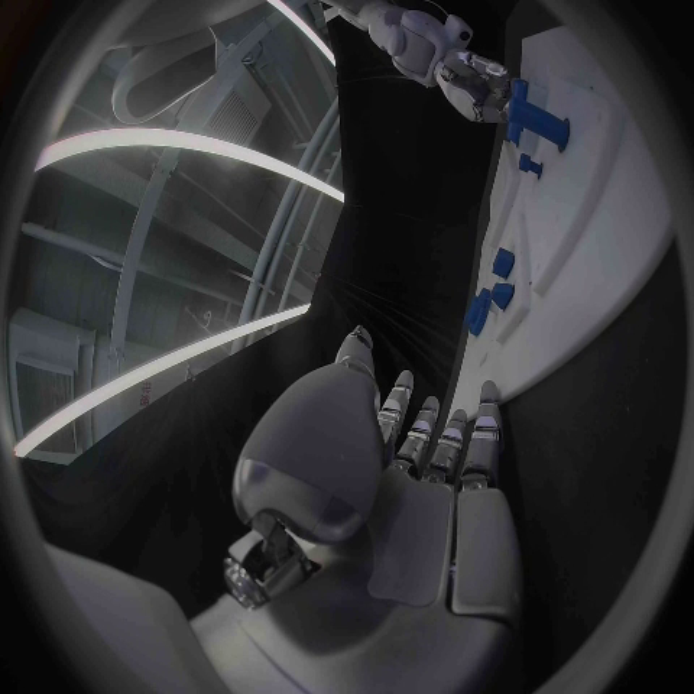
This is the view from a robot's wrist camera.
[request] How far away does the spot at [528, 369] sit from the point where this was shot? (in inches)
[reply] 3.0 inches.
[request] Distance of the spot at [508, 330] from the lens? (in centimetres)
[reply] 10.5 centimetres.
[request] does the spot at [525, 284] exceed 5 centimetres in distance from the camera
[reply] Yep.
